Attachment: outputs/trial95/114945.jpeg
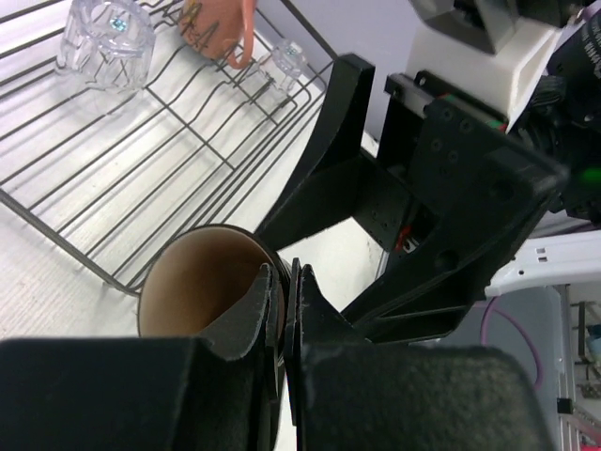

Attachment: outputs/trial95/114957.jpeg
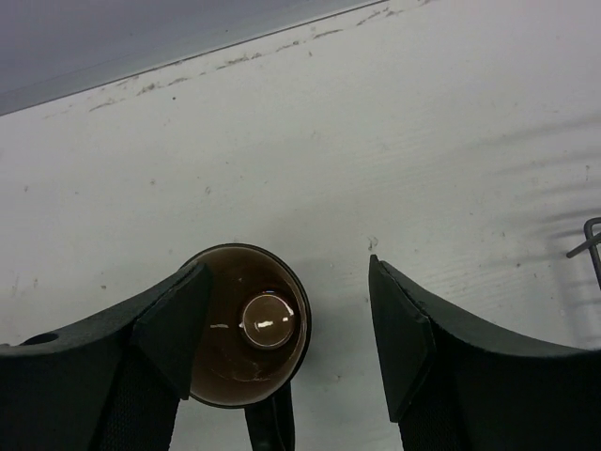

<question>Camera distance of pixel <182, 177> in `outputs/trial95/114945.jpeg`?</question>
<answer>43.0 centimeters</answer>
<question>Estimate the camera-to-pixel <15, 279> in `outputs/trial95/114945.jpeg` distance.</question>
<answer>31.1 centimeters</answer>
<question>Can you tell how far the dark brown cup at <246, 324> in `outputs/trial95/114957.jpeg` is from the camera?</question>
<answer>21.5 centimeters</answer>
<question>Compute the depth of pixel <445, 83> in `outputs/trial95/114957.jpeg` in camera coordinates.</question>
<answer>25.1 centimeters</answer>
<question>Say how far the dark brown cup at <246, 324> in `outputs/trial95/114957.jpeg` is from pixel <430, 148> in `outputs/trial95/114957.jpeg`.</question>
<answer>16.2 centimeters</answer>
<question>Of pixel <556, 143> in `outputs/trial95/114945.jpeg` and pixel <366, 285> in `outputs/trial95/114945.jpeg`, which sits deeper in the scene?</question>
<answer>pixel <366, 285> in `outputs/trial95/114945.jpeg`</answer>
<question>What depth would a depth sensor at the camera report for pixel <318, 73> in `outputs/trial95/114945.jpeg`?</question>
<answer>60.7 centimeters</answer>
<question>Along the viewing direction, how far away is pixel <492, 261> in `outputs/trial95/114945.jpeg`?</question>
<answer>14.6 centimeters</answer>
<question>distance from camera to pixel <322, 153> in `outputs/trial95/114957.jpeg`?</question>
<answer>25.1 centimeters</answer>
